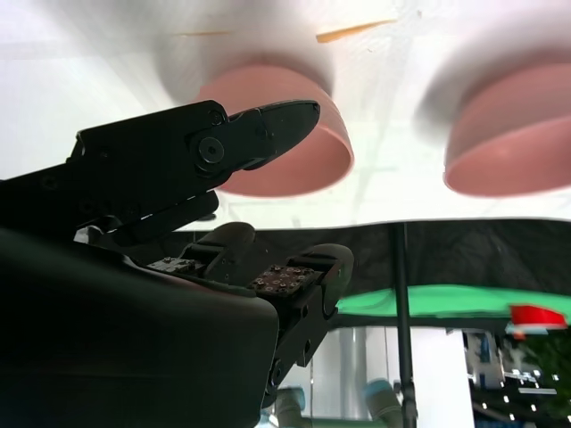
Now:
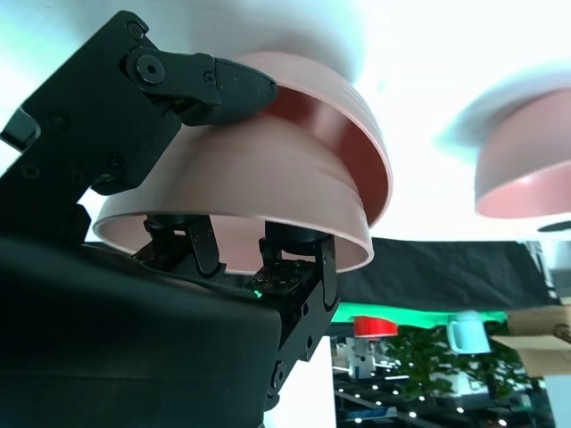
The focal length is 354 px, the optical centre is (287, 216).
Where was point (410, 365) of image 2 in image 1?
[555, 377]
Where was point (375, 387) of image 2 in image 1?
[506, 399]
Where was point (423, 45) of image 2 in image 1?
out of view
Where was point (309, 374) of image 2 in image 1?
[440, 371]
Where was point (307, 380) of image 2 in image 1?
[438, 376]
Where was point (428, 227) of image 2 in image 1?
out of view
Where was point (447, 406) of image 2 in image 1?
out of view
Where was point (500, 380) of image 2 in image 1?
out of view
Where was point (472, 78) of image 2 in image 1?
out of view
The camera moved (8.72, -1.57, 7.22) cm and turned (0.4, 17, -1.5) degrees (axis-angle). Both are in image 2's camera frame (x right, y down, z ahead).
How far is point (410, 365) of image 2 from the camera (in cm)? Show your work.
In image 1: (555, 377)
Lens distortion: small
With the camera's turn undone = (555, 377) rotated by (-0.4, -17, 1.5) degrees = (414, 360)
Disparity in y = 360 - 365 = -5 px, too small to triangulate
Depth by eye ≈ 336.5 cm
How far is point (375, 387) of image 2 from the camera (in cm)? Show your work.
In image 1: (506, 399)
Lens distortion: small
With the camera's turn undone = (506, 399) rotated by (-0.4, -17, 1.5) degrees = (377, 384)
Disparity in y = 384 - 387 = -3 px, too small to triangulate
Depth by eye ≈ 522.4 cm
